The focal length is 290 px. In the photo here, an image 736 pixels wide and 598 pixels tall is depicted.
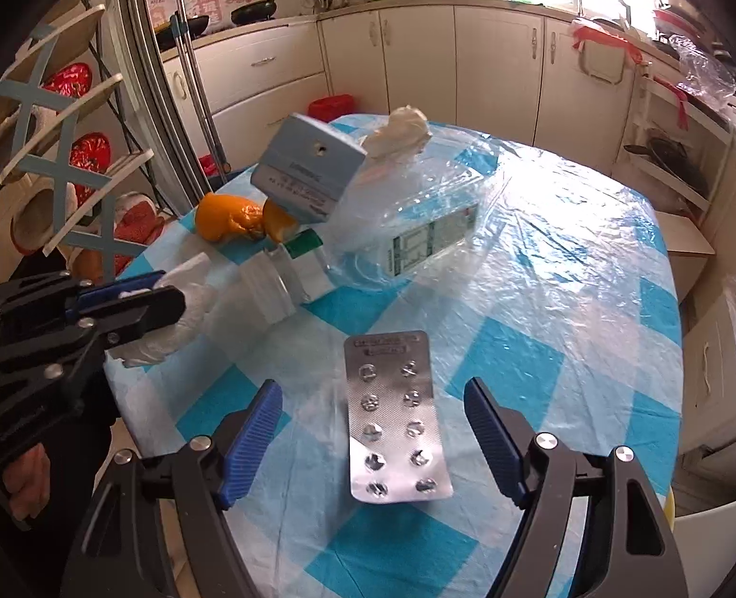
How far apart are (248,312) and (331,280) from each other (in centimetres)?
6.9

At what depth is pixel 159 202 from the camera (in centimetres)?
48.4

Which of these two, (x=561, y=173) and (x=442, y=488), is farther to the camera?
(x=561, y=173)

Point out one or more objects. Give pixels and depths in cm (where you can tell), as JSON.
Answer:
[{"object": "crumpled white wad", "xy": [196, 309], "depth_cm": 12.7}, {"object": "clear plastic bag", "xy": [421, 218]}, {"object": "empty silver blister pack", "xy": [395, 414], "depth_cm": 13.1}]

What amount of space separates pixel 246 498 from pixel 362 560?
0.209ft

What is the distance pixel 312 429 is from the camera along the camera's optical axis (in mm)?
135

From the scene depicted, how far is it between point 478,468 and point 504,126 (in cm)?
133.7

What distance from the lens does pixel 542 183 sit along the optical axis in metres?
0.258

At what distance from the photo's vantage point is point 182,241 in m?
0.263

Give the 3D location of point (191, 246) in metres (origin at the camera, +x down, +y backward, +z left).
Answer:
(-0.054, -0.254, 0.177)

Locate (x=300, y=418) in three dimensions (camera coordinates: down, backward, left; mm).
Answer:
(61, -140, 35)

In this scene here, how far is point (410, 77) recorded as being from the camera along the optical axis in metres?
1.082

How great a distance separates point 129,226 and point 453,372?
59.6cm

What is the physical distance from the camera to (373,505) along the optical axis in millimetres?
108

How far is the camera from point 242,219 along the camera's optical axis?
229mm

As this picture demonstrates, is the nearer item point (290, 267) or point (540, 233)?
point (290, 267)

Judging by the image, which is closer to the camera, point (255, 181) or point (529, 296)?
point (255, 181)

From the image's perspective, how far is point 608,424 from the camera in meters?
0.109
